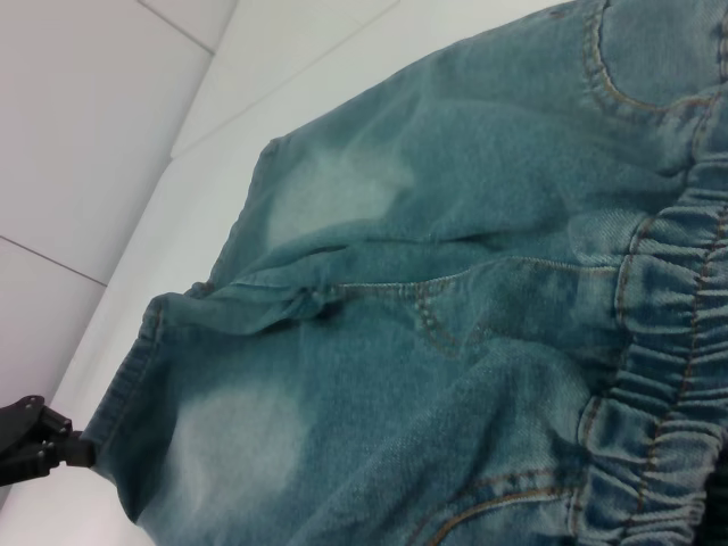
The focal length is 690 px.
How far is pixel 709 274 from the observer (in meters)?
0.224

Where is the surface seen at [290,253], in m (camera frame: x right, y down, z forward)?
(-0.055, -0.015, 0.471)

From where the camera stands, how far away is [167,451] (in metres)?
0.511

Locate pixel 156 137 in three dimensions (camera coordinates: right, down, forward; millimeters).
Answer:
(-311, -199, 1005)

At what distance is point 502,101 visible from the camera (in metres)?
0.350

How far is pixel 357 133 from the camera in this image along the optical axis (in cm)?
50.1

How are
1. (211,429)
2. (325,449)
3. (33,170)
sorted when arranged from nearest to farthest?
(325,449) → (211,429) → (33,170)

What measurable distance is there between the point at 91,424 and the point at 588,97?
41.7 centimetres

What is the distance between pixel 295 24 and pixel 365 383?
56.2 centimetres

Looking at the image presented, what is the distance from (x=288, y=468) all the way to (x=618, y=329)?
0.208 m

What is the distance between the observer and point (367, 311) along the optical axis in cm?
38.5

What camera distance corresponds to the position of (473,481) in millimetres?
256

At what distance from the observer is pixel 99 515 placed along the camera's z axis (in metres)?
0.576

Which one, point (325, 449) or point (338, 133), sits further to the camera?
point (338, 133)

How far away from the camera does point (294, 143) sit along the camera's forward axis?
590mm

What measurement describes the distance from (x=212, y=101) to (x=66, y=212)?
0.244 metres

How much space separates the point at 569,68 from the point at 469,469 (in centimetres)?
18.4

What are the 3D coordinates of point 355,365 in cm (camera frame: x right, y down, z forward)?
(-0.8, 5.0, 37.4)

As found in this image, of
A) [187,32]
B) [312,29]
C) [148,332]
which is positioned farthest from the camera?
[187,32]

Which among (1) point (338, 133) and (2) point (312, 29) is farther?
(2) point (312, 29)

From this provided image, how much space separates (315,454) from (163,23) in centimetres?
85.1

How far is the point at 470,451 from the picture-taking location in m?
0.258

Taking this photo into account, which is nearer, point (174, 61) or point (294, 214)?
point (294, 214)
